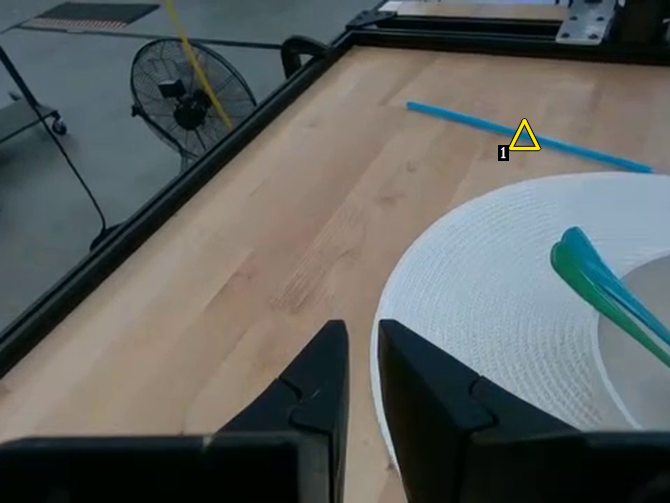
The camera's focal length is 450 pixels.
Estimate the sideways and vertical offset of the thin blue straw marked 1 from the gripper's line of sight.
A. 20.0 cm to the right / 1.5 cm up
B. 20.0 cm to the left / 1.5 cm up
A. 20.0 cm to the right / 1.5 cm up
